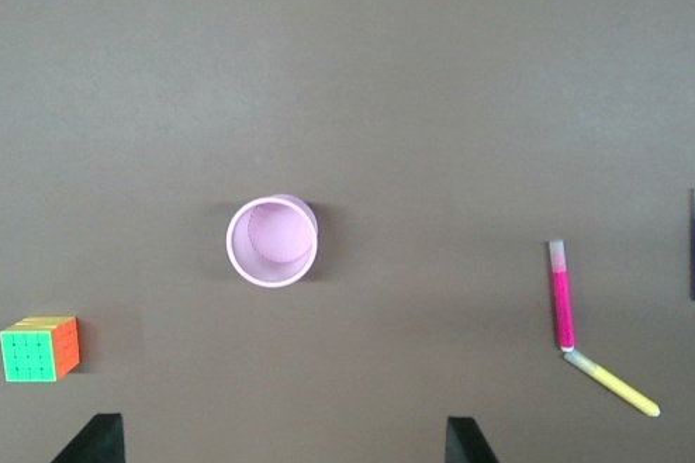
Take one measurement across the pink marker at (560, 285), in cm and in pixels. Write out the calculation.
Actual size: about 13.1 cm
Edge pixels: (556, 240), (567, 351)
Size in pixels = sqrt((567 - 556)^2 + (351 - 240)^2) = 112 px
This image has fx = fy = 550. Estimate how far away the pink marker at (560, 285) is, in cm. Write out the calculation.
Depth = focal length * actual size / size in pixels = 550 * 13.1 / 112 = 64.3 cm
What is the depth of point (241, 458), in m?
0.683
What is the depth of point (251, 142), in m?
0.623
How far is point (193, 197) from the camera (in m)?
0.636
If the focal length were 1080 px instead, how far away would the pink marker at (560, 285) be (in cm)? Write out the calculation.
Depth = focal length * actual size / size in pixels = 1080 * 13.1 / 112 = 126.3 cm
